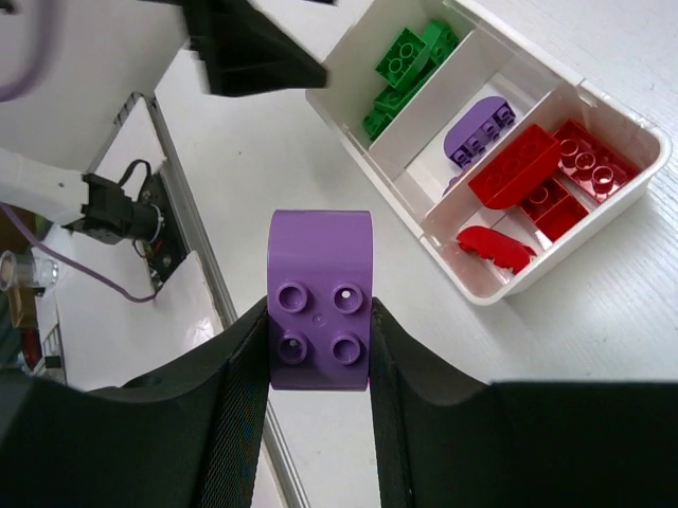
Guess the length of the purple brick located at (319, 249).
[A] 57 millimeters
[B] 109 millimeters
A
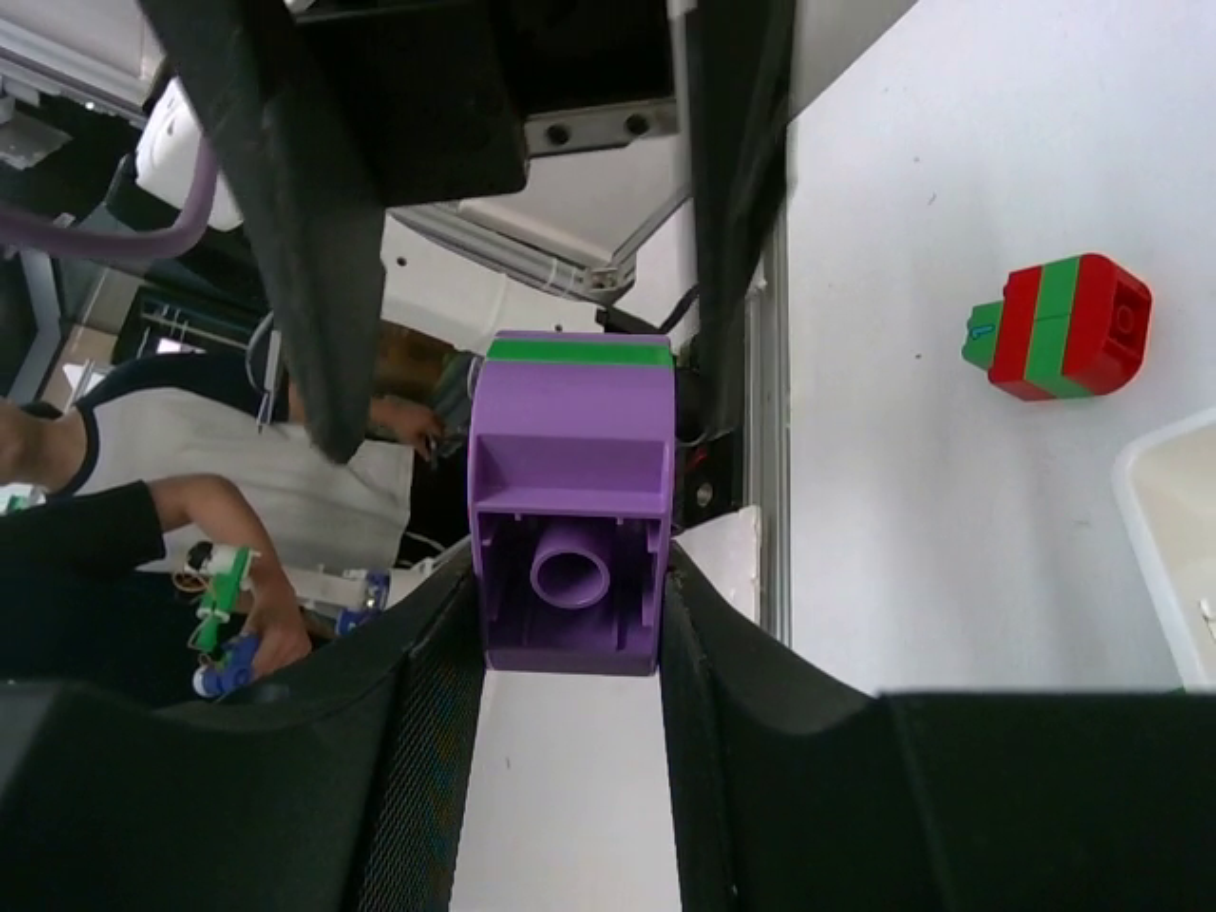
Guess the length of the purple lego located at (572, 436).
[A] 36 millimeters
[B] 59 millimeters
B
